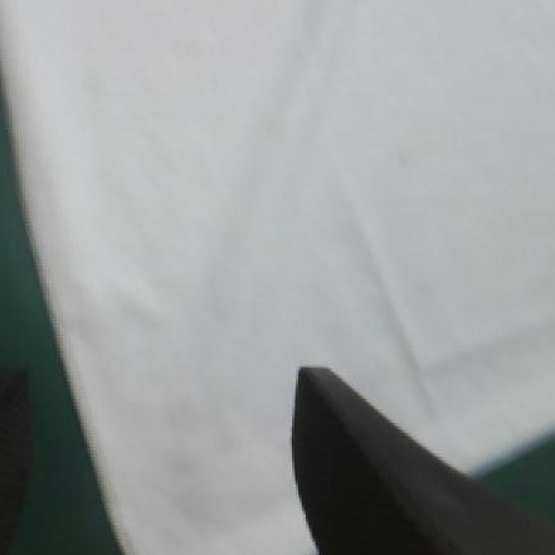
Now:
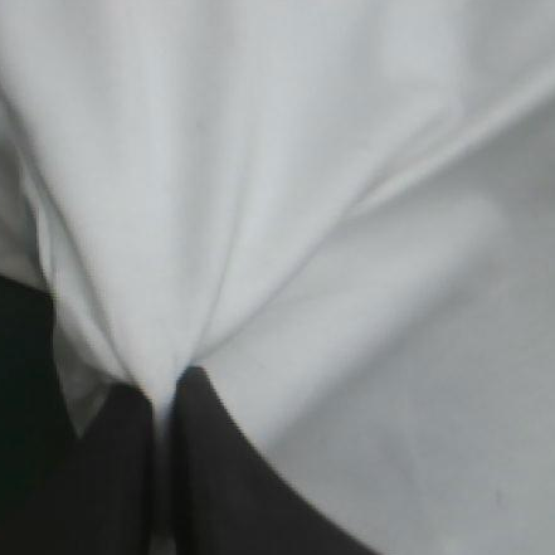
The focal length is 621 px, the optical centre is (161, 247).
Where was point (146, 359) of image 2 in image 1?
moved
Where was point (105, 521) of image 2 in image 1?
on the gripper
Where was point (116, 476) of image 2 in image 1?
on the gripper
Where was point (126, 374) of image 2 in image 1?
moved
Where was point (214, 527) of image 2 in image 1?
on the gripper
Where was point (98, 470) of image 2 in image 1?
on the gripper
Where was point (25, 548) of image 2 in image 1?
on the gripper
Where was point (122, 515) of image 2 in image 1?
on the gripper
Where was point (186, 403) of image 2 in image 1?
on the gripper
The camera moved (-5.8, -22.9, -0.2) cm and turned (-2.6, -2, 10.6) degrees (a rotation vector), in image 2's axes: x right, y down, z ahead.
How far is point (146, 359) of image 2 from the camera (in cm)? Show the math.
Match in image 1: it moved, so can't triangulate
Estimated depth ≈ 11.7 cm
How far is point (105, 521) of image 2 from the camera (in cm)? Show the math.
Match in image 1: it moves with the camera, so can't triangulate
Estimated depth ≈ 6.9 cm
